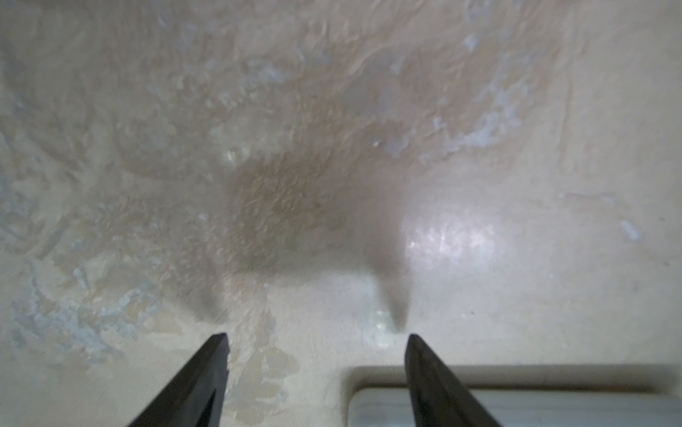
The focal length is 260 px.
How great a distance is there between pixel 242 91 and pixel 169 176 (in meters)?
0.034

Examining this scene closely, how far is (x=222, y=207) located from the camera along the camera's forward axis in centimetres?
7.9

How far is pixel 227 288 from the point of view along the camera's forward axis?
94 millimetres

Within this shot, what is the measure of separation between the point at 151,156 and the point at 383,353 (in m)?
0.107

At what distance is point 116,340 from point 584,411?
0.618ft

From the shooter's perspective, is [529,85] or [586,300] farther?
[586,300]

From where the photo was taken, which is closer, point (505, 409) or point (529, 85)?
point (529, 85)

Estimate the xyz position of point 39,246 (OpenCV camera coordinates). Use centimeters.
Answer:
(-10.6, 1.1, 8.3)

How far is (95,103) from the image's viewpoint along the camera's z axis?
0.063m

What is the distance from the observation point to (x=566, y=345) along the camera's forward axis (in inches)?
4.41

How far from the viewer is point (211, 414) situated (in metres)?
0.080

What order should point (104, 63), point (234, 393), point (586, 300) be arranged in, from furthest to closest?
point (234, 393)
point (586, 300)
point (104, 63)

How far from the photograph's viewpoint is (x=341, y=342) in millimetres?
108

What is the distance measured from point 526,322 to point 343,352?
0.068m

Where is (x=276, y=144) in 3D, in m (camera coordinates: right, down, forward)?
(-0.018, -0.018, 0.071)

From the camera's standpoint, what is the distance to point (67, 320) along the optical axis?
9.9 centimetres

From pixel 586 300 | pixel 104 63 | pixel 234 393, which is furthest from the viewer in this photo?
pixel 234 393

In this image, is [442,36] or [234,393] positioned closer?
[442,36]

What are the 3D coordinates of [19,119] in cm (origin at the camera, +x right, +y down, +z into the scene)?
(-9.1, -2.5, 6.4)

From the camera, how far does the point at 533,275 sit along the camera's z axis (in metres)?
0.095

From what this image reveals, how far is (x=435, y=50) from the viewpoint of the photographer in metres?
0.063

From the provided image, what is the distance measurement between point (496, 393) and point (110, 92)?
0.167m
